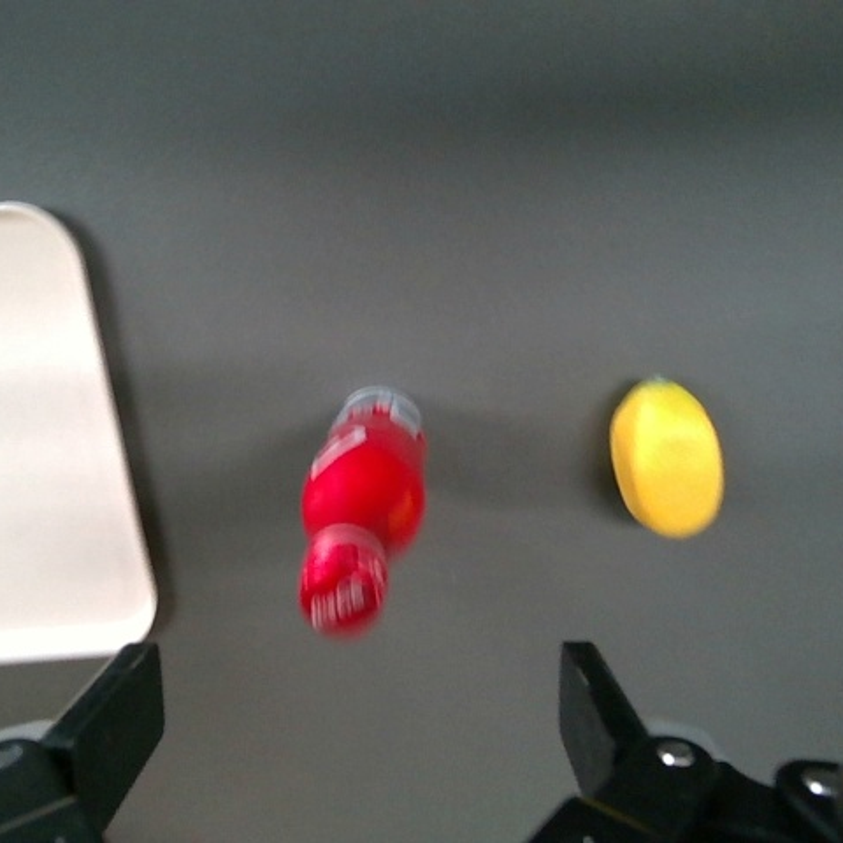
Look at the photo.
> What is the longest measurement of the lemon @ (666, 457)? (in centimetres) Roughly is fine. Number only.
8
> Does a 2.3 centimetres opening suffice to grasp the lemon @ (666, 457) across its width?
no
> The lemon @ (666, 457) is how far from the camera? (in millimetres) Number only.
334
